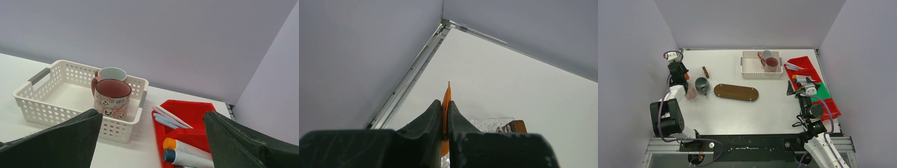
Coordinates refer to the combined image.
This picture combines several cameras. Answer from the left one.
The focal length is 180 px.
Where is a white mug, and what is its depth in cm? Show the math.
Position in the image: (112, 72)
Opposite edges: (99, 72), (126, 74)
Apparent size = √((126 - 99)² + (74 - 72)²) = 27 px
Real size ≈ 7.9 cm
Distance from the camera = focal length × real size / apparent size = 180 × 7.9 / 27 = 52.7 cm
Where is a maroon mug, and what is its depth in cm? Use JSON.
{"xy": [111, 98], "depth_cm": 40.2}
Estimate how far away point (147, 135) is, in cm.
49.3
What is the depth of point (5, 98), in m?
0.492
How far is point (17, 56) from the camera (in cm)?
71.3
